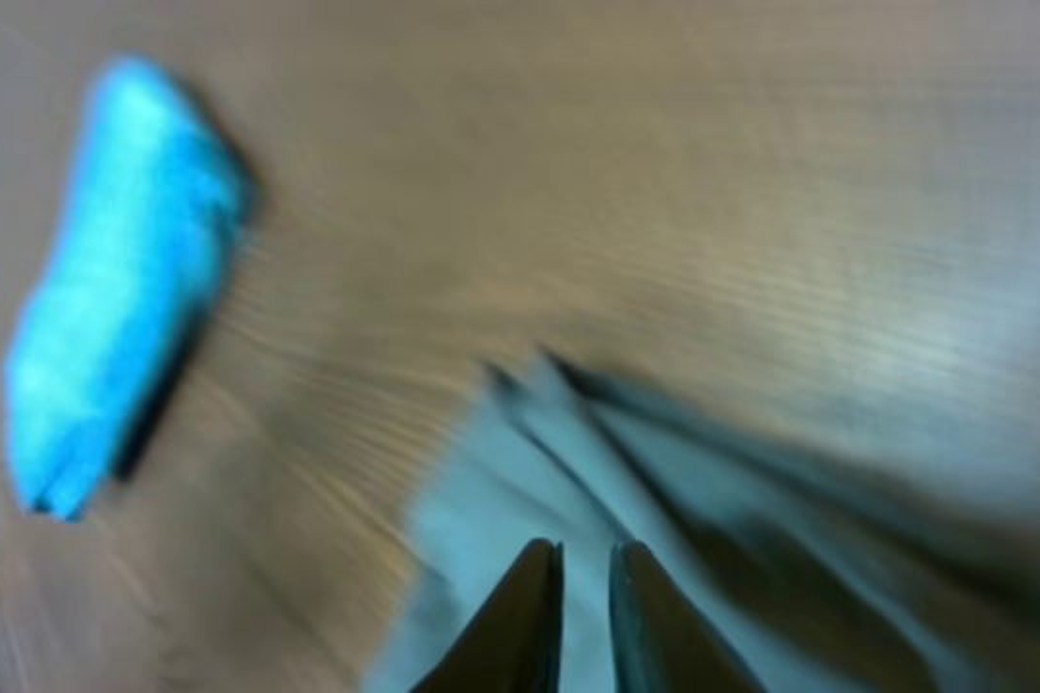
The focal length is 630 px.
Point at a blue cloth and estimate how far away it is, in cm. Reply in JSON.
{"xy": [158, 191], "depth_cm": 42.1}
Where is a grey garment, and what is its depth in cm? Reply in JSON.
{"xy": [861, 597], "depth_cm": 16.4}
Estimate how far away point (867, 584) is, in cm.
16.3
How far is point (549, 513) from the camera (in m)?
0.22
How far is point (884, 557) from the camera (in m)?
0.16
